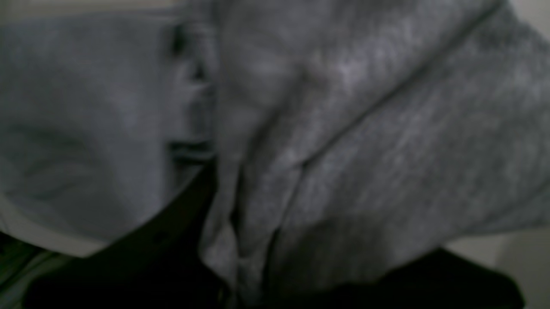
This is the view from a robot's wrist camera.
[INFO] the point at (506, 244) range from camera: 19 centimetres
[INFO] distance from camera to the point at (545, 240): 18 centimetres
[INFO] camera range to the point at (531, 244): 18 centimetres
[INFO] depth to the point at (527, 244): 18 centimetres
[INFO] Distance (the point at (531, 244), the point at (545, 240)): 1 centimetre
